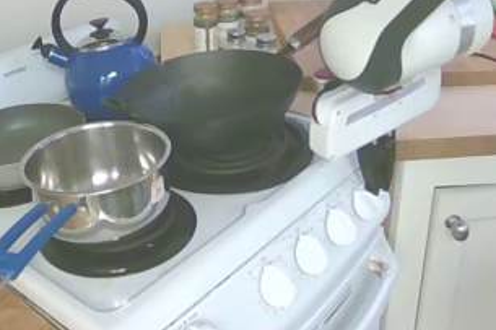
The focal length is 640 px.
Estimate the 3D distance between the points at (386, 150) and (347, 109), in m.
0.118
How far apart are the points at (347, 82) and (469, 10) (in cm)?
13.4
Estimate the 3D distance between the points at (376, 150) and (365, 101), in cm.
8.8
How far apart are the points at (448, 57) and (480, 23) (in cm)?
4.5
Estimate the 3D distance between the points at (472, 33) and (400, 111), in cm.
19.4
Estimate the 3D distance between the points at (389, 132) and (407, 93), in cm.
5.4
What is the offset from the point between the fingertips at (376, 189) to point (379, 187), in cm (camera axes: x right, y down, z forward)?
-0.1, -0.5, -1.6
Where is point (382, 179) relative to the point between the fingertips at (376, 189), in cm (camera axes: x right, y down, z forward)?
0.3, -1.6, -1.6
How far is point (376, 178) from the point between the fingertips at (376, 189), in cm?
3.4
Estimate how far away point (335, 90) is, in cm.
74.3
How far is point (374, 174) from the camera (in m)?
0.816
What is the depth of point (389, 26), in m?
0.562
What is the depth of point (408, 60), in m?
0.594
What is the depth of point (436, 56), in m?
0.611
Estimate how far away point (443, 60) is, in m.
0.622
